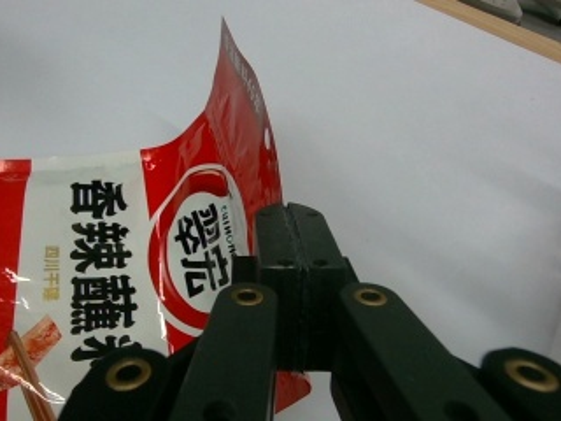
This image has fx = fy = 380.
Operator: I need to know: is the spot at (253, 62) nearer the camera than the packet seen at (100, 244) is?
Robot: No.
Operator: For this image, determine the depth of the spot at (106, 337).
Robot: Close to 0.150 m.
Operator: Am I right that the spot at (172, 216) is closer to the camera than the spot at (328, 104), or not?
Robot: Yes.
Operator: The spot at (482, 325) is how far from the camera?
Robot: 0.186 m.
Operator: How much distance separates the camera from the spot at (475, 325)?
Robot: Around 0.186 m.
